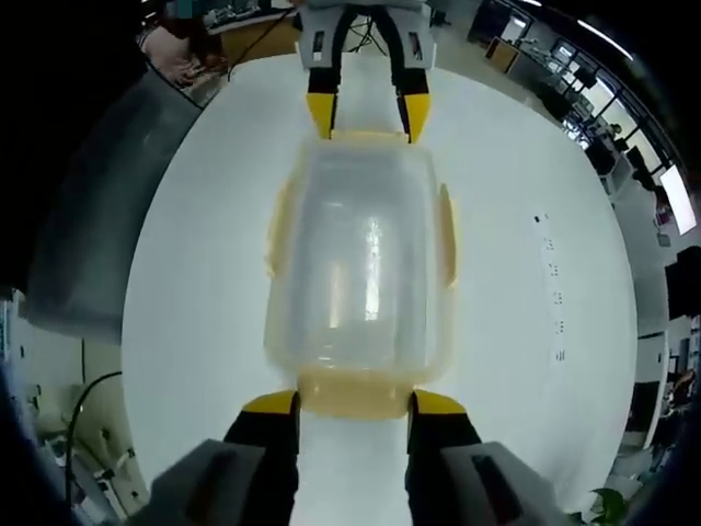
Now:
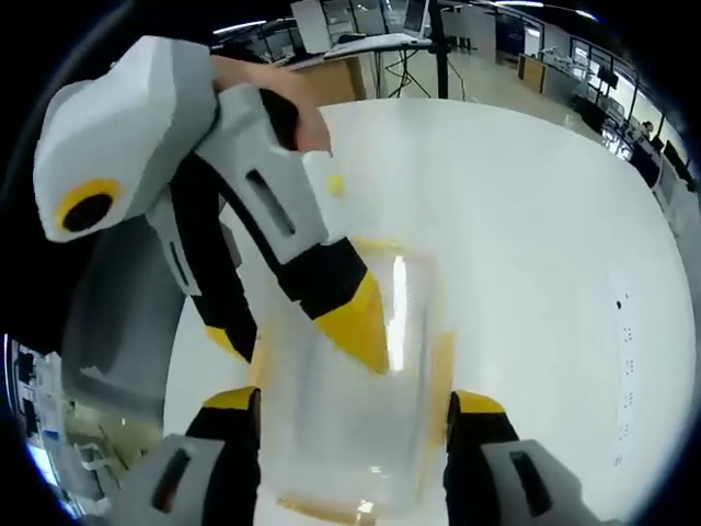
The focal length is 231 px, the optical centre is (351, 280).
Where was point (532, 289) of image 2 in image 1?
[453, 187]
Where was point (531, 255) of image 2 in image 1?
[453, 166]
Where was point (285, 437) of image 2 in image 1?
[245, 299]
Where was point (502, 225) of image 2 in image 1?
[429, 144]
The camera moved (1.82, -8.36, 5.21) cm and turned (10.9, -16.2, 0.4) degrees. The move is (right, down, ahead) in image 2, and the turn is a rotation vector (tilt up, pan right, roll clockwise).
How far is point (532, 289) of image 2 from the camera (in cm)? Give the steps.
Same point in image 1: (453, 187)
Lens distortion: too large to triangulate
Depth ≈ 18.0 cm
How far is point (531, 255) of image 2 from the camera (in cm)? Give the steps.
Same point in image 1: (453, 166)
Lens distortion: too large to triangulate
Depth ≈ 19.4 cm
